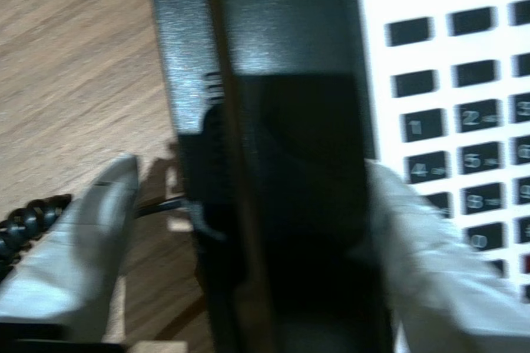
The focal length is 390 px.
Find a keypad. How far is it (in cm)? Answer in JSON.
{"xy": [477, 125], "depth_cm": 14.0}
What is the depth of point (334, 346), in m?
0.095
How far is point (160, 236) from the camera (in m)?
0.181
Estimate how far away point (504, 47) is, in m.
0.136
